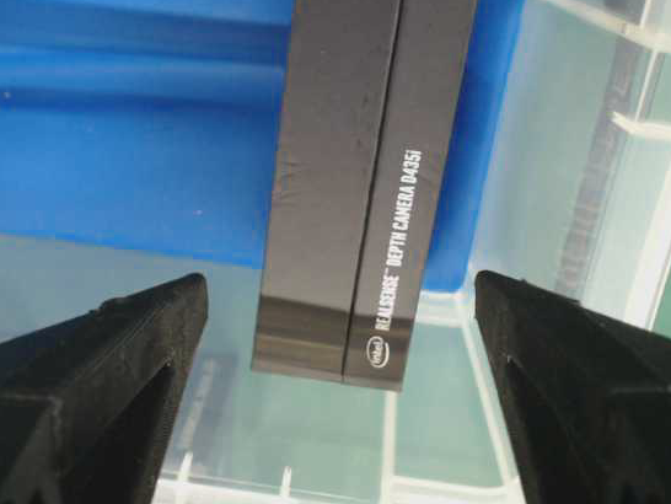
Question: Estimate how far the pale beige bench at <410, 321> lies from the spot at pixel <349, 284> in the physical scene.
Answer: I don't see a pale beige bench.

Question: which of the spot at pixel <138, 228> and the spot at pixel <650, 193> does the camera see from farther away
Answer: The farther one is the spot at pixel <138, 228>.

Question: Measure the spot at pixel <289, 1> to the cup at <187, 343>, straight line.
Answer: I can't find the cup in this picture.

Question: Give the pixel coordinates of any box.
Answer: <369, 164>

